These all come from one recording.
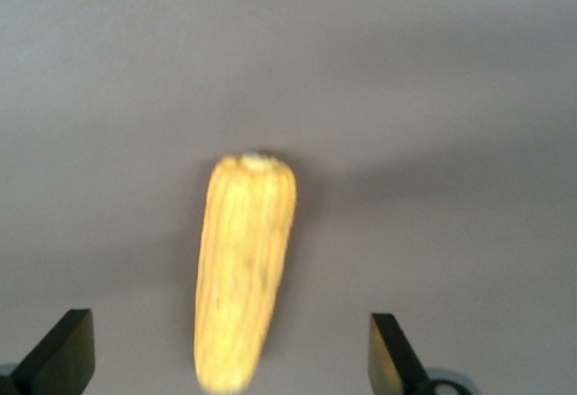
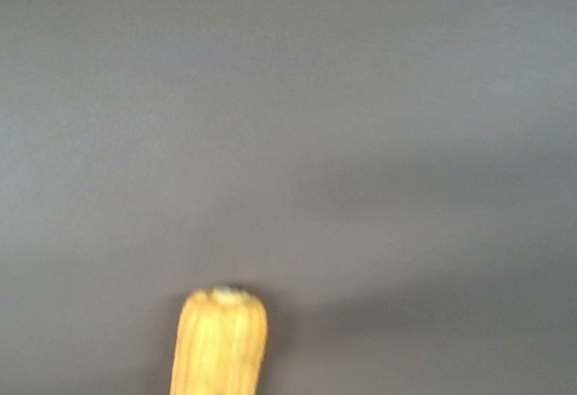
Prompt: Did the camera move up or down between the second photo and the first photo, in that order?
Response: down

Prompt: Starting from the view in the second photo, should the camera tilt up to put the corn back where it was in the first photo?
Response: no

